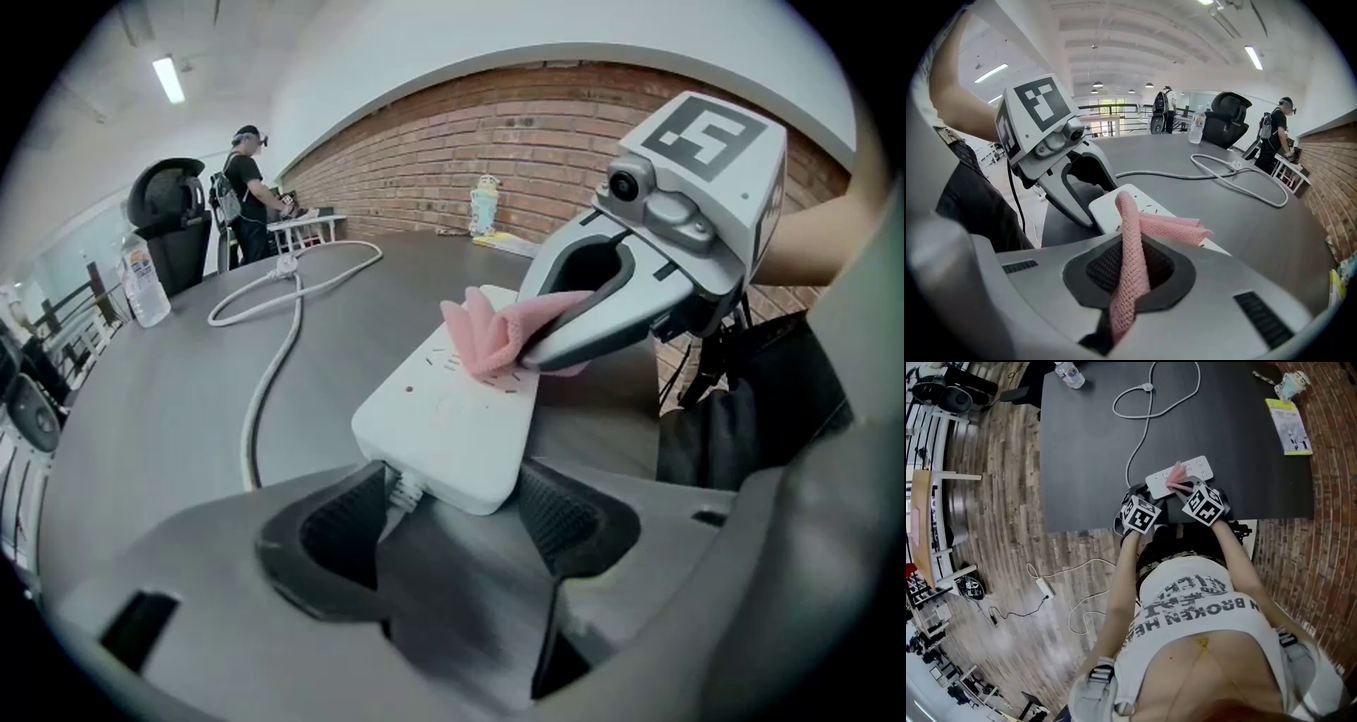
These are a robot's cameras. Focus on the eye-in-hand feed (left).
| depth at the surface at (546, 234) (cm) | 66.6 |
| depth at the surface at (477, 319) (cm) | 14.7 |
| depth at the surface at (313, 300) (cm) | 25.8 |
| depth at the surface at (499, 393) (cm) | 12.2 |
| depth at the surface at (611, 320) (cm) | 9.3 |
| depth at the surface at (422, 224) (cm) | 103.2 |
